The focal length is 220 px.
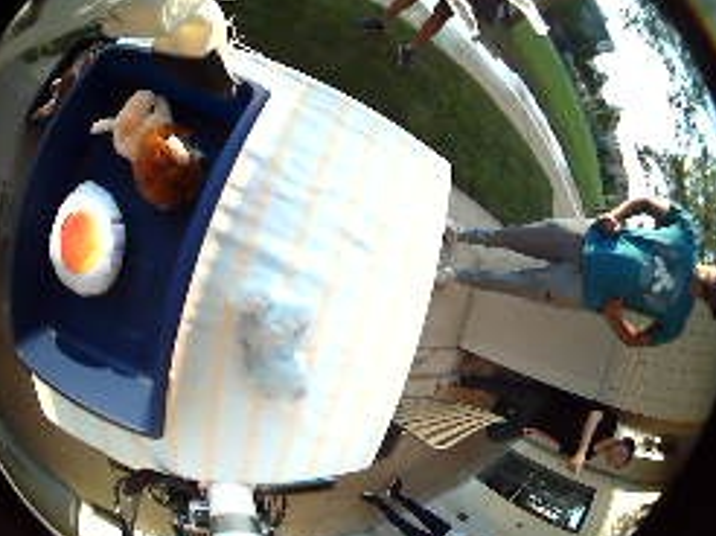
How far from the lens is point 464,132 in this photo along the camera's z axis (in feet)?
5.053

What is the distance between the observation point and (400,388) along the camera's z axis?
0.424 metres

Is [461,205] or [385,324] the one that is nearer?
[385,324]

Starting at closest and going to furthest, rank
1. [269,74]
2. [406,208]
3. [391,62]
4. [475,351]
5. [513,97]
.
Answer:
[269,74] < [406,208] < [391,62] < [475,351] < [513,97]

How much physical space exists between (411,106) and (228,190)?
1535mm

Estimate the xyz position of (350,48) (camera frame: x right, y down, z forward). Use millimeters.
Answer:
(-11, -1398, 993)

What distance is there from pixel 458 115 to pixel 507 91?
1.639 metres

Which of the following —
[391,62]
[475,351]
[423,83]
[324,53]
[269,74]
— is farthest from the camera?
[475,351]

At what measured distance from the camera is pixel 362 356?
1.200 ft

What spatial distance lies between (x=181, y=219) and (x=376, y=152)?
31.0 centimetres

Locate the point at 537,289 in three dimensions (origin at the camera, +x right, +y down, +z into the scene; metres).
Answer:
(0.831, 0.118, 0.861)

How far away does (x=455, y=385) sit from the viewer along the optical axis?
1787 mm

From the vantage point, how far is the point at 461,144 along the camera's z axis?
152.7 cm

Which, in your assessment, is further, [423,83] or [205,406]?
[423,83]

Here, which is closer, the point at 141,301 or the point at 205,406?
the point at 141,301

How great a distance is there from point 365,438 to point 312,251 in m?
0.400

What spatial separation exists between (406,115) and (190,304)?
5.118ft

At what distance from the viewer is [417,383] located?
5.113 ft

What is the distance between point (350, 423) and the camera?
373 millimetres

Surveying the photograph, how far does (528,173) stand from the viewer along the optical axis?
7.322 ft

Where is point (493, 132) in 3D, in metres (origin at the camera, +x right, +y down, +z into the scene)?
(1.407, -1.316, 1.775)

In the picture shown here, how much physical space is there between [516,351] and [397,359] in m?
1.446

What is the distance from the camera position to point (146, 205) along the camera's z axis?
0.184 metres
